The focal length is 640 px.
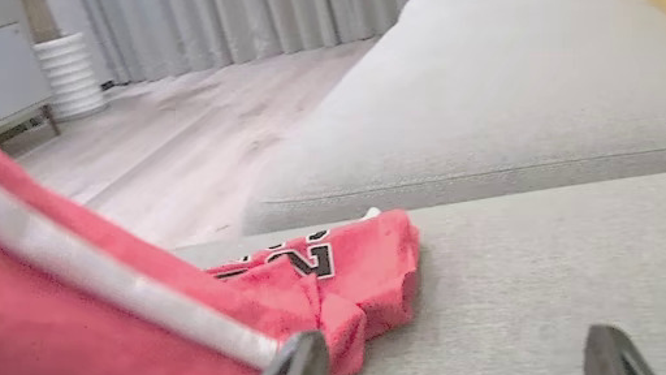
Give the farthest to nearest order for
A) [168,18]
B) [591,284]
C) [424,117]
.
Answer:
1. [168,18]
2. [424,117]
3. [591,284]

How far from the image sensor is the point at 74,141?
2.985 metres

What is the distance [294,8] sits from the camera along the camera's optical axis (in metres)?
3.806

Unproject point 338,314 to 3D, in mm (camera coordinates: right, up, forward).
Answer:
(2, -51, 259)

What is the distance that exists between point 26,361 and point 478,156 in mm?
457

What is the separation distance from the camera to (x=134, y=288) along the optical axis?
0.717ft

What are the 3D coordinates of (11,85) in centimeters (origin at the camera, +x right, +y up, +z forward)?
(-128.1, 39.2, 293.3)

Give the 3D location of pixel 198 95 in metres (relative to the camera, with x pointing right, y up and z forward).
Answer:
(-0.613, 0.414, 3.274)

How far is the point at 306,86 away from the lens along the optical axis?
2878 mm

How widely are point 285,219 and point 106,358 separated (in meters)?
0.426

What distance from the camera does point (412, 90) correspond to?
2.564 ft

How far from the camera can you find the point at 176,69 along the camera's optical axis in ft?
13.370

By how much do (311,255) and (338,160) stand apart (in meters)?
0.357

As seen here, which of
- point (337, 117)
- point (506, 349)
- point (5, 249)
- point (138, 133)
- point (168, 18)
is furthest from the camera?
point (168, 18)

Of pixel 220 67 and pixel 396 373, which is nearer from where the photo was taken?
pixel 396 373

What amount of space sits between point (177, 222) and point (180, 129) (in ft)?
3.472

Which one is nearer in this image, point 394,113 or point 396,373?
point 396,373

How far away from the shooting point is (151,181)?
2.113 m

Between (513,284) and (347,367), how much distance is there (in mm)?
92

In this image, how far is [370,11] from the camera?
3718 millimetres

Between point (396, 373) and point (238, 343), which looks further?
point (396, 373)

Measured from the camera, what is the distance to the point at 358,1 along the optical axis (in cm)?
371.1

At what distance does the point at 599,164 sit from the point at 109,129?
275.3cm
